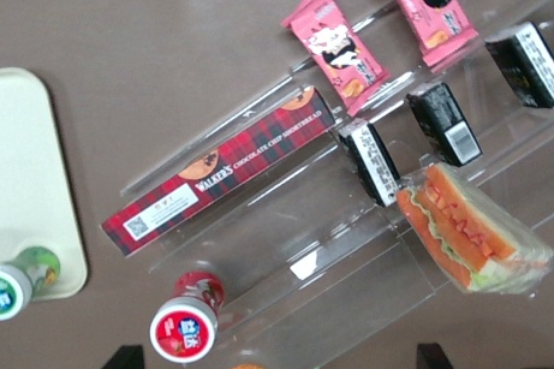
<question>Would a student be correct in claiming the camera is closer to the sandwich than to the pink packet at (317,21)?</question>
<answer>yes</answer>
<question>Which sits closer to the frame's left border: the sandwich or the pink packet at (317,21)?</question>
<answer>the pink packet</answer>
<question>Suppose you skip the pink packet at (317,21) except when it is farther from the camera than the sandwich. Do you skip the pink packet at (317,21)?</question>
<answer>no</answer>
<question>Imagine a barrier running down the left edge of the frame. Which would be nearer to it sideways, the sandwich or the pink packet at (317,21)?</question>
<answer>the pink packet</answer>
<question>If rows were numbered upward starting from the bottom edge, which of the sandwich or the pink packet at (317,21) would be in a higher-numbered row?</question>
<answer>the pink packet</answer>
